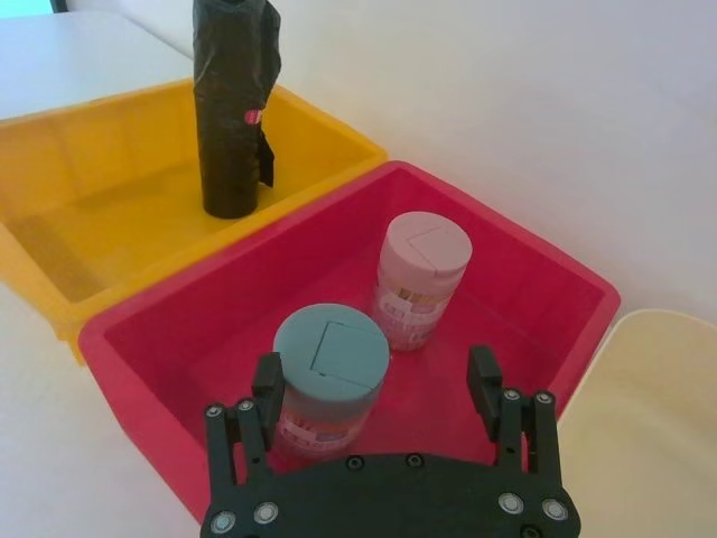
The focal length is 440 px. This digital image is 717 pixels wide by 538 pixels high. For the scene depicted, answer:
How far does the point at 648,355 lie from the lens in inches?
10.70

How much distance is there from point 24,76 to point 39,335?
338 millimetres

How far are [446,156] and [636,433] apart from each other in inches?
9.83

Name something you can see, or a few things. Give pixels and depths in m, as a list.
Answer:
- red bin (525,280): 0.294 m
- garbage bag (231,111): 0.285 m
- blue-lidded jar (332,355): 0.184 m
- pink-lidded jar (421,276): 0.236 m

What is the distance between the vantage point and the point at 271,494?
105 mm

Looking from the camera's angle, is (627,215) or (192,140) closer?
(627,215)

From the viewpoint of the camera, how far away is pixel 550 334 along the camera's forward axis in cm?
29.9

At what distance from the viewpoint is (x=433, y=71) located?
0.353 meters

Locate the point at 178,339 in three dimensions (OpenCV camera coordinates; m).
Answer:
(-0.095, 0.037, 0.232)

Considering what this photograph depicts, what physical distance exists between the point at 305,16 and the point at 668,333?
387 mm

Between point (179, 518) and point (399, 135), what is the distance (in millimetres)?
334

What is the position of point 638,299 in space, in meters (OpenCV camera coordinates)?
(0.215, 0.024, 0.337)

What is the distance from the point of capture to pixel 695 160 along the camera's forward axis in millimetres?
273

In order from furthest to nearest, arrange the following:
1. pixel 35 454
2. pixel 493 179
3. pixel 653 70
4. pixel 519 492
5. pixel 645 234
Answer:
pixel 493 179, pixel 645 234, pixel 653 70, pixel 35 454, pixel 519 492

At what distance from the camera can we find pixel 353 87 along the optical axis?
0.410m

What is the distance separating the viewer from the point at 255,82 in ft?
0.905

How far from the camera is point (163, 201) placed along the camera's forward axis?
34.9 cm

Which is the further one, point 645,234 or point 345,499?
point 645,234
